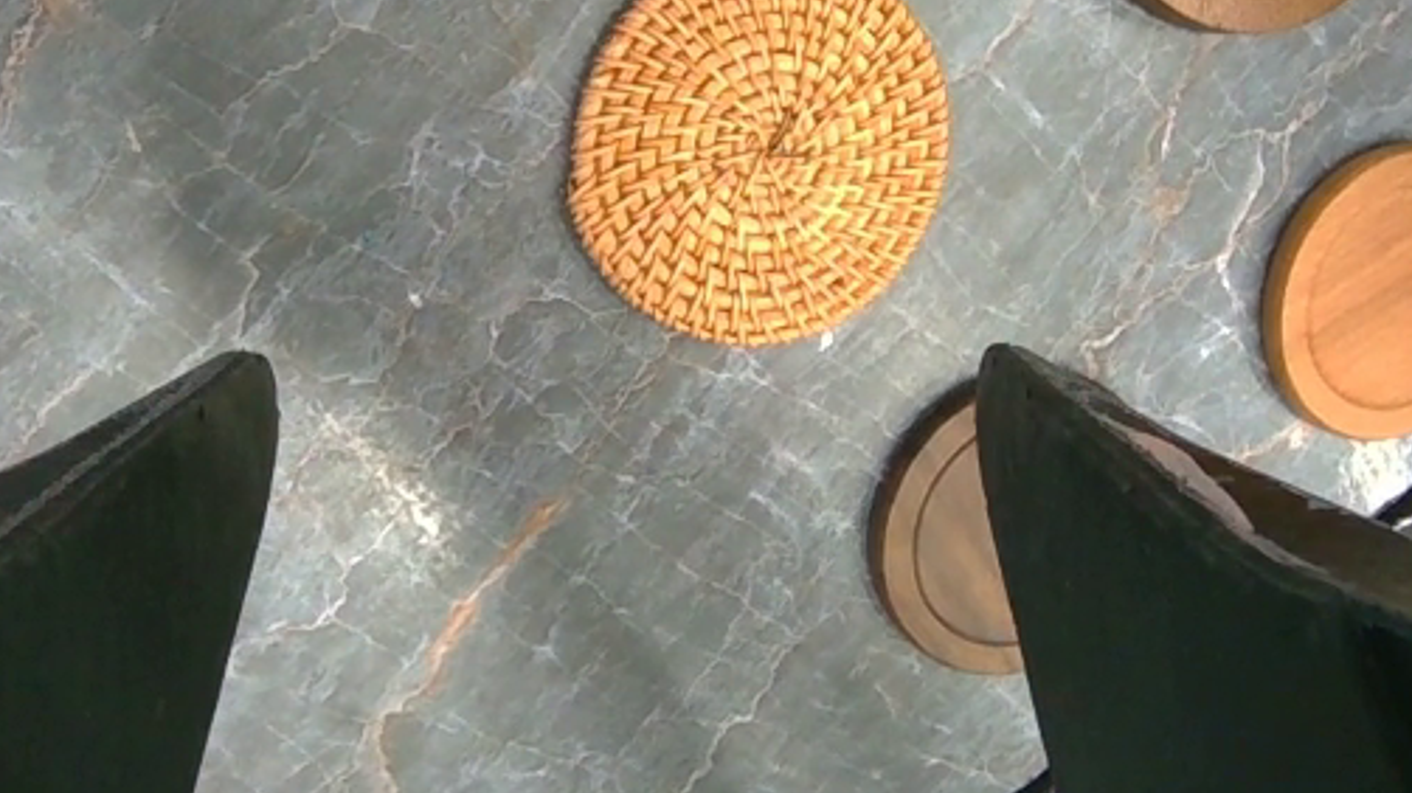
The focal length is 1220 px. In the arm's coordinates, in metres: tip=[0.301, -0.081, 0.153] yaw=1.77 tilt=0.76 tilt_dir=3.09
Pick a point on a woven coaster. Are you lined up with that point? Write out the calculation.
Woven coaster: pixel (760, 122)
Going straight down, the gripper lands at: (484, 210)
Gap right in the picture ~ 0.066 m
Gap up in the picture ~ 0.020 m
Picture right, in the arm's axes = (cos(yaw), sin(yaw)) = (cos(1.77), sin(1.77)) = (-0.198, 0.980)
Picture up, in the arm's axes = (-sin(yaw), cos(yaw)) = (-0.980, -0.198)
Move = gap right * picture right + gap up * picture up = 0.066 * (-0.198, 0.980) + 0.020 * (-0.980, -0.198) = (-0.033, 0.061) m
New position = tip + move = (0.301, -0.081) + (-0.033, 0.061) = (0.268, -0.020) m
Length of the move = sqrt((-0.033)**2 + 0.061**2) = 0.069 m
Lined up (within 0.02 m)? 0.069 >= 0.02, so no
